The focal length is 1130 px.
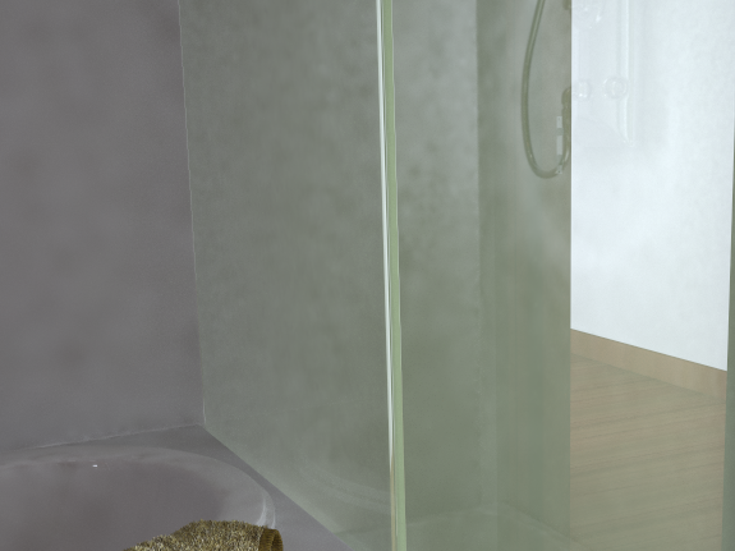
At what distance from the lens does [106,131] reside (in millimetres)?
2463

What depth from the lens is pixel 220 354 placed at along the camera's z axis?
2467mm

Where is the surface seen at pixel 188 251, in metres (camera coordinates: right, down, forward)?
(-0.41, -0.06, 2.57)

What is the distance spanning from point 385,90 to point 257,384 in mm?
831

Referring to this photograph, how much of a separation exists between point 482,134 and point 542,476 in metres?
0.56

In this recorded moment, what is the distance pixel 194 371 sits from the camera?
261 centimetres

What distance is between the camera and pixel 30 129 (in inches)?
94.3

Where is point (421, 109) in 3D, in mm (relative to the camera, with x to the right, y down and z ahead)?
(78, -242, 1679)

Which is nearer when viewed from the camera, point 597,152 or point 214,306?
point 597,152

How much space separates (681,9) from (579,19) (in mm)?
196

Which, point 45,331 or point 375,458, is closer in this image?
point 375,458

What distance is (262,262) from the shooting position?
2.16 m

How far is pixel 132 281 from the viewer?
253cm

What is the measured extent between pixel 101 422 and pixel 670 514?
1.26 metres

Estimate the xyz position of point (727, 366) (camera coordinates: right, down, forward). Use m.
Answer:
(0.62, 0.16, 1.99)

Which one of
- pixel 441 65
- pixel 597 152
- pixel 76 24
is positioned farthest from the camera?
pixel 76 24

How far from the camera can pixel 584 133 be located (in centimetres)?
181

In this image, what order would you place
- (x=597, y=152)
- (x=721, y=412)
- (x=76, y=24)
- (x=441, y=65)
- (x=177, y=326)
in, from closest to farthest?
(x=441, y=65) → (x=597, y=152) → (x=721, y=412) → (x=76, y=24) → (x=177, y=326)

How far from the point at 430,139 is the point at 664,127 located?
43cm

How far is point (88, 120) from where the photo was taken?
2.44 metres

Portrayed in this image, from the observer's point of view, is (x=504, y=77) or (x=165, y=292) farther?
(x=165, y=292)

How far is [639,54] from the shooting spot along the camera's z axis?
6.01 feet

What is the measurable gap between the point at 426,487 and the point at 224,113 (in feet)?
3.02
